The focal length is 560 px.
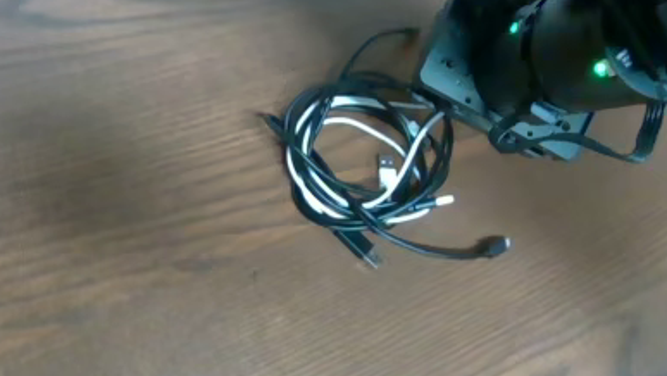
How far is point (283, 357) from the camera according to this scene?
37.2cm

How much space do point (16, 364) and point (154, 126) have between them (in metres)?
0.190

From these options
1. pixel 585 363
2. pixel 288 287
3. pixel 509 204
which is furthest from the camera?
pixel 509 204

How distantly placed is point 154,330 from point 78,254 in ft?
0.238

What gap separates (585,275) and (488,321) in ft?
0.344

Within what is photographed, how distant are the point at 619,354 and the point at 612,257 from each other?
0.083m

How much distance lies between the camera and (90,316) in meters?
0.347

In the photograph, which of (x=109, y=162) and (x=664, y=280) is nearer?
(x=109, y=162)

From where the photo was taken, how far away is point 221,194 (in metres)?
0.410

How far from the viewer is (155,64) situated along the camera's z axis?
1.449ft

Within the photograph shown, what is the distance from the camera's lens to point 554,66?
9.69 inches

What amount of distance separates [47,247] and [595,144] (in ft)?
1.136

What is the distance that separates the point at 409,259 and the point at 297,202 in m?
0.096

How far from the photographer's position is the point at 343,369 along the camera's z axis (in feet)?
1.248

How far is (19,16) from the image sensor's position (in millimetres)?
425

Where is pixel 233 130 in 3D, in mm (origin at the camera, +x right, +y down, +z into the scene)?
(-78, -44, 436)

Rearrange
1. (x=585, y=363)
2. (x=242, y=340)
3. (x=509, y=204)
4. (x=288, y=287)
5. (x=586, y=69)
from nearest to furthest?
(x=586, y=69) → (x=242, y=340) → (x=288, y=287) → (x=585, y=363) → (x=509, y=204)

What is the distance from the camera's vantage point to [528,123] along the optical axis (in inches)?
11.75

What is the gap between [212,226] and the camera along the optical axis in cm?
39.8

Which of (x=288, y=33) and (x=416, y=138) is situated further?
(x=288, y=33)

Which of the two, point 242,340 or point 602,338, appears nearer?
point 242,340

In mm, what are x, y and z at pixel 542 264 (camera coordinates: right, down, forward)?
(170, 64, 466)

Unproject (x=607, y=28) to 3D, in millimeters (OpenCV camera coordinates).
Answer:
(98, -57, 213)
